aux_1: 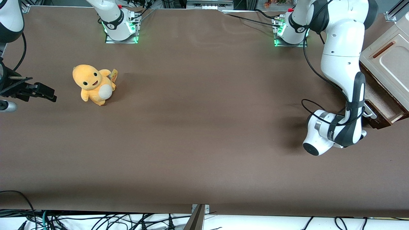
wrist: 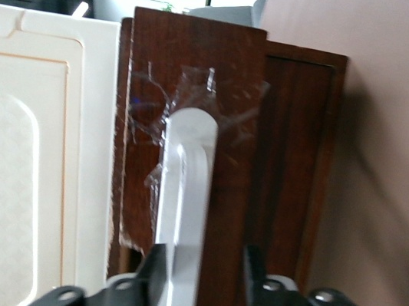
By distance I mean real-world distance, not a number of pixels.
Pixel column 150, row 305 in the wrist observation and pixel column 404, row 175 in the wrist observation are 18.7 cm apart.
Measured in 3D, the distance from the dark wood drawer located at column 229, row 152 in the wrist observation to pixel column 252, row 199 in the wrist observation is 9.0 cm.
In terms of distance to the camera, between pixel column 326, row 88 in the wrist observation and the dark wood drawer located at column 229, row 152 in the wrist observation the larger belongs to pixel column 326, row 88 in the wrist observation.
